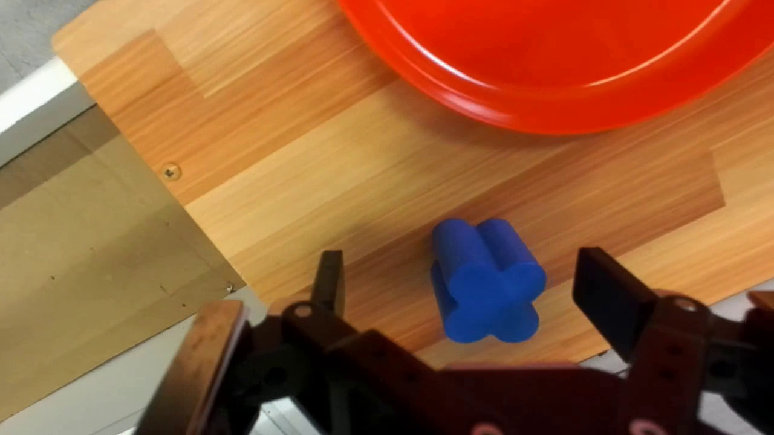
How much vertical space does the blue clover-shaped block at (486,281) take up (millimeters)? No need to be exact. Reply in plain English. The blue clover-shaped block at (486,281) rises 44 millimetres from the tabletop.
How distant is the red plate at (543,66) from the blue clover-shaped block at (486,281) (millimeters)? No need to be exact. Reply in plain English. The distance of the blue clover-shaped block at (486,281) from the red plate at (543,66) is about 78 millimetres.
